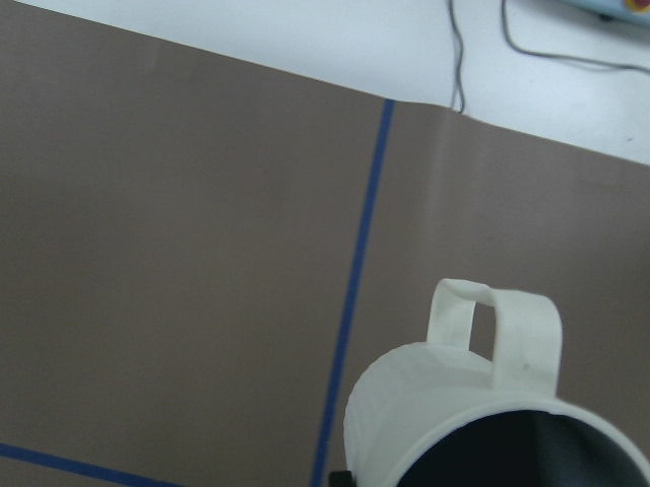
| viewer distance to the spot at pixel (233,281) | 17 in |
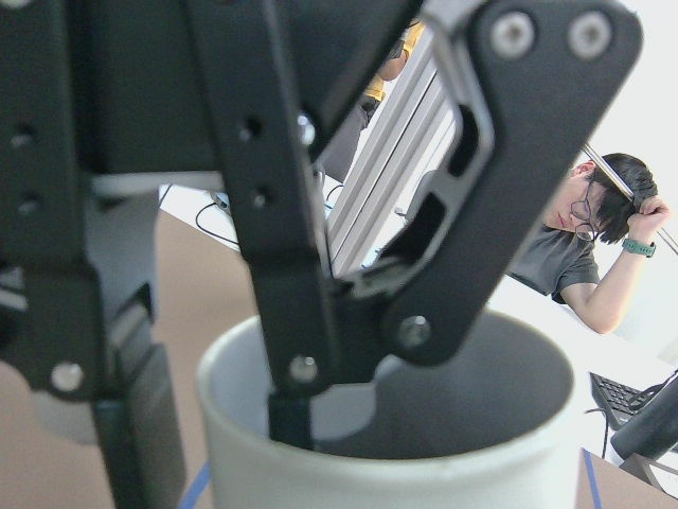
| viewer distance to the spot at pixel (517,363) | 5 in |
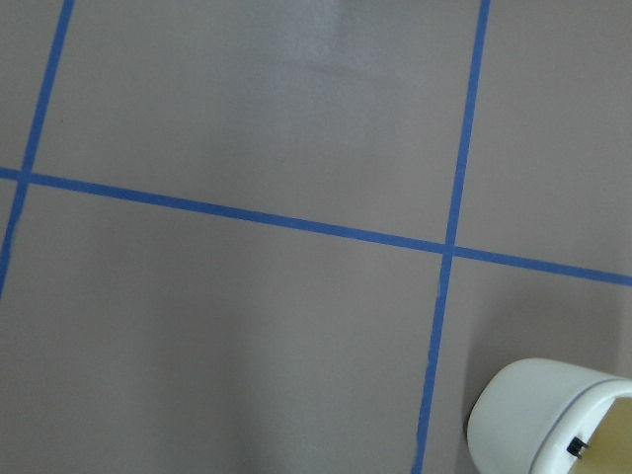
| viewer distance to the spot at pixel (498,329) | 17 in |
